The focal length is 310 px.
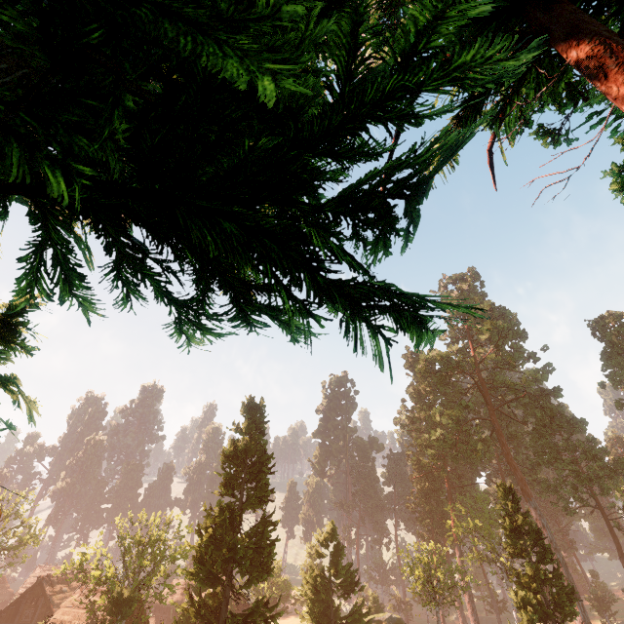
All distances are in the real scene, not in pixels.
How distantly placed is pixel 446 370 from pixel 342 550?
29.6 metres

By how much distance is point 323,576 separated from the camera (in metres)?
31.0

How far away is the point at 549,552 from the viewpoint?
26422 mm

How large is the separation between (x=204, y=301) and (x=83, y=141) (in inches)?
61.0

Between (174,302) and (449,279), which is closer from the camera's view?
(174,302)

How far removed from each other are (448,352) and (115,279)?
54.5m

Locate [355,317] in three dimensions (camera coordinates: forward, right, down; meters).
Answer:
(2.70, 0.38, 0.05)

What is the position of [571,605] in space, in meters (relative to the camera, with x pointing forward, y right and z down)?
(23.34, 19.44, 21.99)

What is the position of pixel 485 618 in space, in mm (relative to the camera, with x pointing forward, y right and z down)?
(58875, 32657, 57863)

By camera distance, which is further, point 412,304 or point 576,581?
point 576,581

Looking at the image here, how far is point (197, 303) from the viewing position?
8.34 feet

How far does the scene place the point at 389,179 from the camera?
230 centimetres

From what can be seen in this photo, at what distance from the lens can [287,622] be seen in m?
58.7

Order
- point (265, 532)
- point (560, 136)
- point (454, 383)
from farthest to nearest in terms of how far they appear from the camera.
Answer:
point (454, 383)
point (265, 532)
point (560, 136)

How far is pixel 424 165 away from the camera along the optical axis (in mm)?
2256

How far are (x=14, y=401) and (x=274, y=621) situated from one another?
2913 centimetres

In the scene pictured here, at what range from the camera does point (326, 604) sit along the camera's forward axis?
1199 inches

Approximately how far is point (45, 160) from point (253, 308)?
1745 millimetres

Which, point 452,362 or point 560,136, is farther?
point 452,362

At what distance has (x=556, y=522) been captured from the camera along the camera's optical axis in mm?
59938

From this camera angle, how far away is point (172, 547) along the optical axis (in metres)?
30.2

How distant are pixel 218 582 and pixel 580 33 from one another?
32.6 m

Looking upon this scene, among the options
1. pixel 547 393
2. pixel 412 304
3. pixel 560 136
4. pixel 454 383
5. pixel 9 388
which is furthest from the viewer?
pixel 454 383
